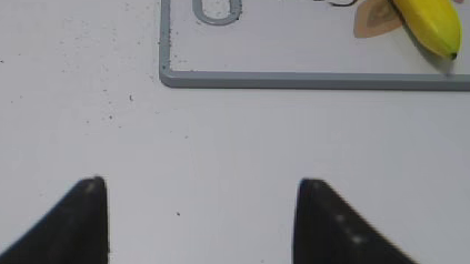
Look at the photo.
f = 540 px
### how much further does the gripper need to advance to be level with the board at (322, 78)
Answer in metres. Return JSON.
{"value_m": 0.285}

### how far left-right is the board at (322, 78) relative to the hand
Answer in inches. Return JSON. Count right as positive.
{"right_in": 3.7}

